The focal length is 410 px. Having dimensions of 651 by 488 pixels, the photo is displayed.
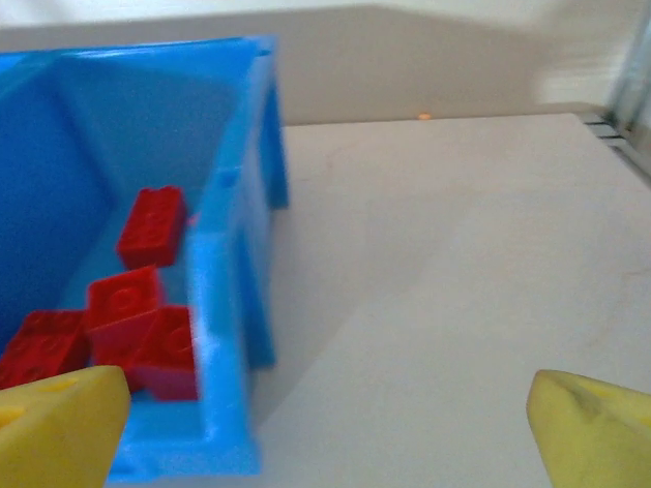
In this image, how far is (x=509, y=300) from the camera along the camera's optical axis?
0.768 ft

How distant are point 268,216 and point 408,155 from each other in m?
0.148

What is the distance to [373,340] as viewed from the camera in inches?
8.66

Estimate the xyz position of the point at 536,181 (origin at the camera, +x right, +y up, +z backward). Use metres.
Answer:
(0.166, 0.049, -0.318)

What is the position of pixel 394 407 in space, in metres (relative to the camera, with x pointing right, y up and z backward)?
(0.033, -0.078, -0.192)

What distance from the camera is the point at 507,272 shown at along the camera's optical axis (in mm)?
251

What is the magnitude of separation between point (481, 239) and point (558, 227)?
0.055 meters

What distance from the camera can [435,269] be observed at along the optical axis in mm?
256

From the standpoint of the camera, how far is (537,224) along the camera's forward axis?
0.923 ft

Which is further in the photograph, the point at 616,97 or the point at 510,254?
the point at 616,97

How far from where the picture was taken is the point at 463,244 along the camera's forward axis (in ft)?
0.888

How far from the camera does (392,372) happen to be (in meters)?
0.205

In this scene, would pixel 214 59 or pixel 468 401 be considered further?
pixel 214 59

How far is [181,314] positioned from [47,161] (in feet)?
0.490

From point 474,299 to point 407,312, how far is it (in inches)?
1.61

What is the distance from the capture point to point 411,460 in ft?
0.572

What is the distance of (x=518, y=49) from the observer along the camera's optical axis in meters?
0.391

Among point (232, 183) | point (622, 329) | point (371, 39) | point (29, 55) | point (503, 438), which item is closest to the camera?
point (232, 183)

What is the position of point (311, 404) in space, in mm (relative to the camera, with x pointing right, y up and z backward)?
(-7, -77, -195)

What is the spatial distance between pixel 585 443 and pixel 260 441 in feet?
0.469

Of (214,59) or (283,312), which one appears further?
(214,59)

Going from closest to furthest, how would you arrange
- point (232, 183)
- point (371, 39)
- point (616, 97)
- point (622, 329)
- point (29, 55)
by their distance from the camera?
point (232, 183)
point (622, 329)
point (29, 55)
point (371, 39)
point (616, 97)

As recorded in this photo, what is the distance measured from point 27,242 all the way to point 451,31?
384mm
